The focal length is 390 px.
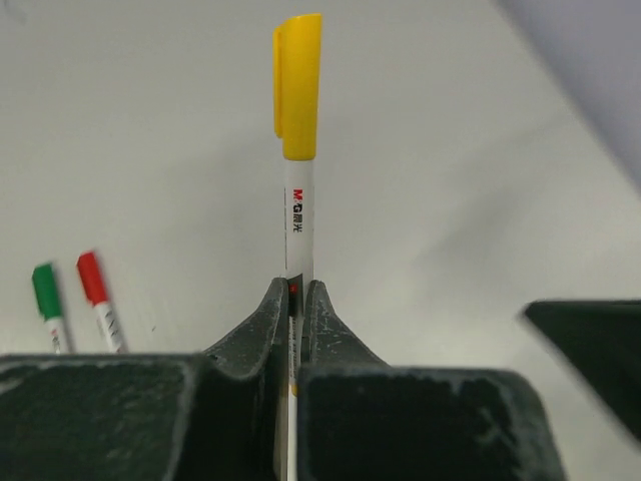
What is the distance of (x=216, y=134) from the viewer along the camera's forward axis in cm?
36.9

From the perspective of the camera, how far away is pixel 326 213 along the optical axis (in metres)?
0.37

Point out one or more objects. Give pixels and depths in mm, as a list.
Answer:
- yellow-capped pen (298,214): 132 mm

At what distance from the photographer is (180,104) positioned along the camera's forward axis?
37.2 cm

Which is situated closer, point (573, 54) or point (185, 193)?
point (185, 193)

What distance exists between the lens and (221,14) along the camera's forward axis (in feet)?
1.41

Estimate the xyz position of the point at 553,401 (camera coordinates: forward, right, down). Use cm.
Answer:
(35.2, 21.2, 14.3)

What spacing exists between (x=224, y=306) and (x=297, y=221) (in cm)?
19.8

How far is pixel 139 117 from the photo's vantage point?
355 millimetres

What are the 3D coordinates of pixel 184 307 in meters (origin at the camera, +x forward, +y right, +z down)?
(0.302, -0.104, 0.049)

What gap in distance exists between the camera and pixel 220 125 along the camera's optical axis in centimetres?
37.4

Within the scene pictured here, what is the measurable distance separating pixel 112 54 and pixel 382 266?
12.91 inches

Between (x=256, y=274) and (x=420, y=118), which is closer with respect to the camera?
(x=256, y=274)

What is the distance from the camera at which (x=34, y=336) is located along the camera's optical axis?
268 millimetres

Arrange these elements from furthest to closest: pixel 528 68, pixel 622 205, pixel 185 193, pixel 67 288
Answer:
pixel 528 68
pixel 622 205
pixel 185 193
pixel 67 288

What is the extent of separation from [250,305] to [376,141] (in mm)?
219

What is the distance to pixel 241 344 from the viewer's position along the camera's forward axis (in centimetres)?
8.7

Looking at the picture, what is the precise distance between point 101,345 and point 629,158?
2.139 ft
